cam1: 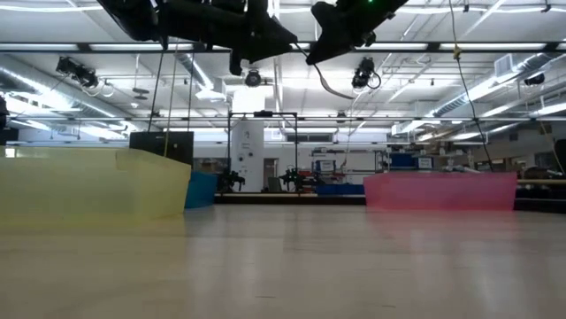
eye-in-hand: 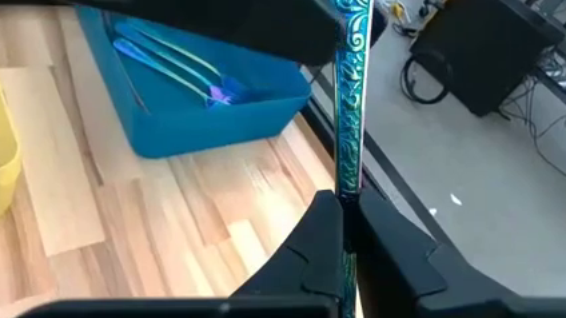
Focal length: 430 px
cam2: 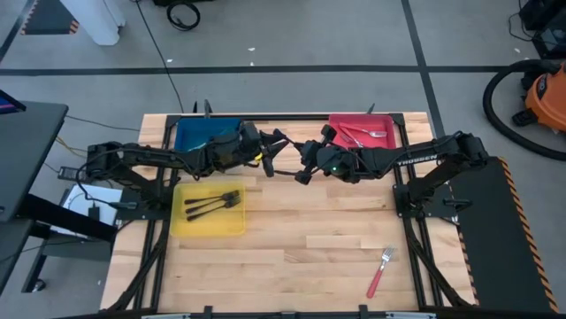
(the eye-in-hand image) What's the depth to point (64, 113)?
~41.5 cm
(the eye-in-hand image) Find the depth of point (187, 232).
~38.0 cm
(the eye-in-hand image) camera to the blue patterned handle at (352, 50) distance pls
~9.1 cm
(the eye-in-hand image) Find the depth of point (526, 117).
~253.8 cm
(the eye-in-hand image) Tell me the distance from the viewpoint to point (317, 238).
~7.7 cm
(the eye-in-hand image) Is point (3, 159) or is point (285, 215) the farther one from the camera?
point (285, 215)
